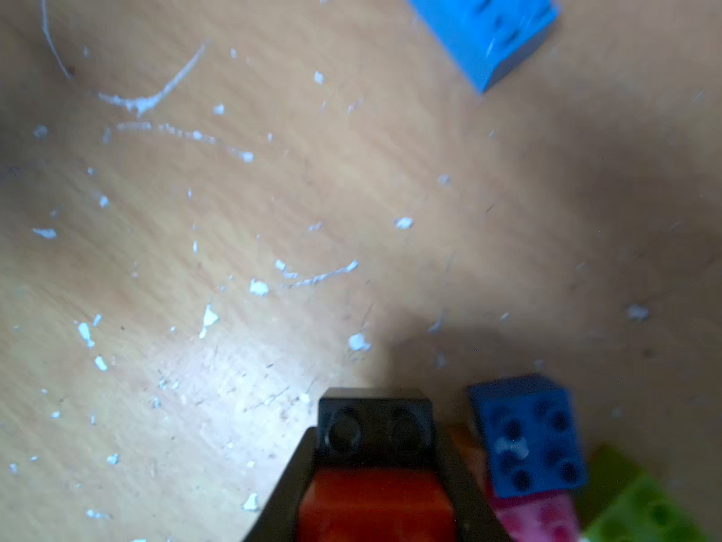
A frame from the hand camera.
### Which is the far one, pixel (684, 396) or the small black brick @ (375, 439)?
pixel (684, 396)

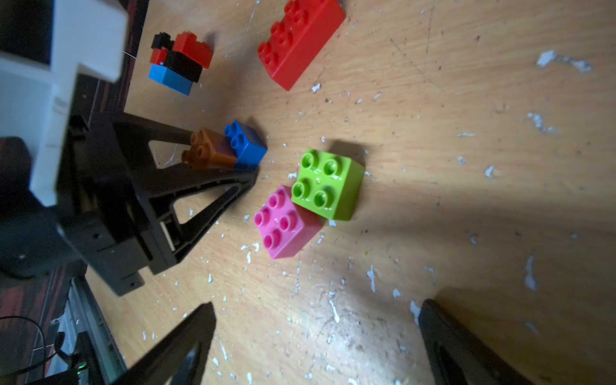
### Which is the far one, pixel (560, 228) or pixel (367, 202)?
pixel (367, 202)

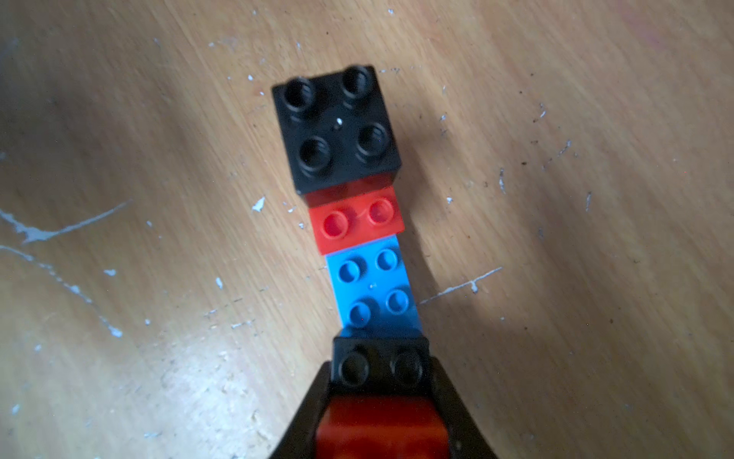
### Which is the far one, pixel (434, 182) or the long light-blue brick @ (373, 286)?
pixel (434, 182)

